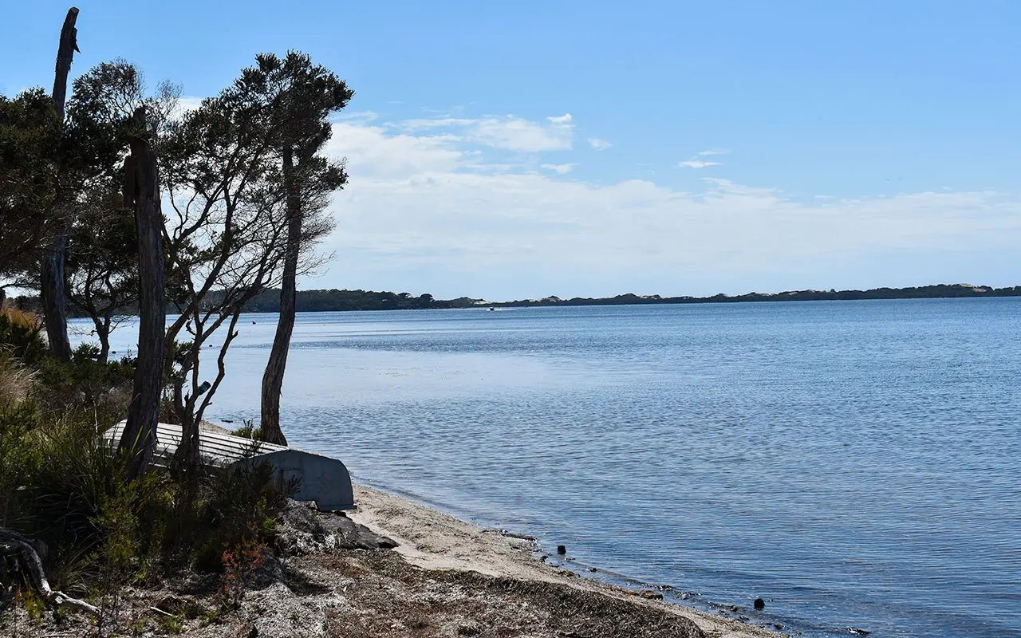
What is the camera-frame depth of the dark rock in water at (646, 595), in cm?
1032.8
